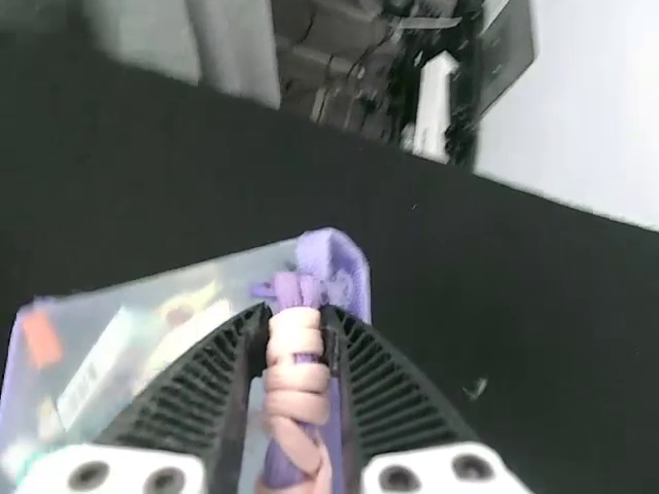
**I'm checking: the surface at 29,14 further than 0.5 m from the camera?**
no

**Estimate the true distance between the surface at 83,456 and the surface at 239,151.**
approx 0.272 m

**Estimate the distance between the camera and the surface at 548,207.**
Close to 0.363 m.

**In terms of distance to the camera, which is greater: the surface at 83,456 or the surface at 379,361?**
The surface at 379,361 is the more distant one.

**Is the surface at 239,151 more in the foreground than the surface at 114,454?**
no

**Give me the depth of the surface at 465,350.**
It's roughly 0.318 m from the lens.

